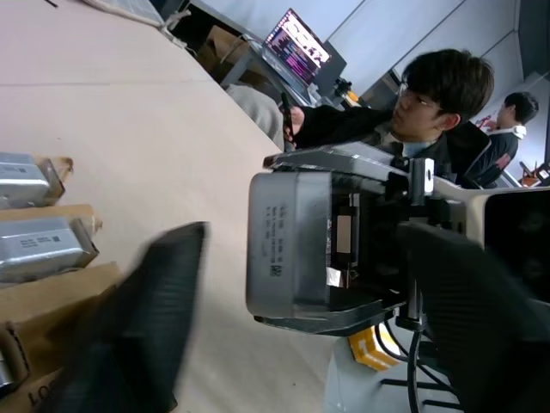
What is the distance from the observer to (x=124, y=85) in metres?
0.412

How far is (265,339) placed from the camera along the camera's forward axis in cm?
30.4

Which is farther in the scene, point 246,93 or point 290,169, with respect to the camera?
point 246,93

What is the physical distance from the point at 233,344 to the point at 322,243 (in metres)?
0.212

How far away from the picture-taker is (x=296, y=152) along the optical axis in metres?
0.099

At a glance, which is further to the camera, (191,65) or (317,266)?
(191,65)

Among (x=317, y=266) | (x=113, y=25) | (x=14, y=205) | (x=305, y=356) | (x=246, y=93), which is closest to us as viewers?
(x=317, y=266)

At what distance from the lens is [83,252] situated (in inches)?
7.17

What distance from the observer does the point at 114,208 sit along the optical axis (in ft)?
0.903

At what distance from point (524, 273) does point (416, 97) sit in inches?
34.53

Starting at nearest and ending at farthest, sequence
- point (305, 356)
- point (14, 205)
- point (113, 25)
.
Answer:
point (14, 205), point (305, 356), point (113, 25)

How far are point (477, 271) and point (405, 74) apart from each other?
3.123ft

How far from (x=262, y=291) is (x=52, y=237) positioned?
5.29 inches

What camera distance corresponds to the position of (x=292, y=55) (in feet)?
5.177

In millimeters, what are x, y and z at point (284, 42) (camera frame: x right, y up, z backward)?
(48, 766, -1545)

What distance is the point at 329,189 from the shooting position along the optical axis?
97mm

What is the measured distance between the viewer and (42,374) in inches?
5.80

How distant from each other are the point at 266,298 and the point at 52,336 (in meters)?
0.136

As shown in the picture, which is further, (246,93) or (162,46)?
(246,93)

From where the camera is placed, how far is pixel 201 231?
0.102 metres

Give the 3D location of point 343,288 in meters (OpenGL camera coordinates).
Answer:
(0.029, -0.033, -0.142)

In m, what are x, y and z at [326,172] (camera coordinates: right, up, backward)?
(0.015, 0.011, -0.099)

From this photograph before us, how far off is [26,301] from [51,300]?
11 millimetres
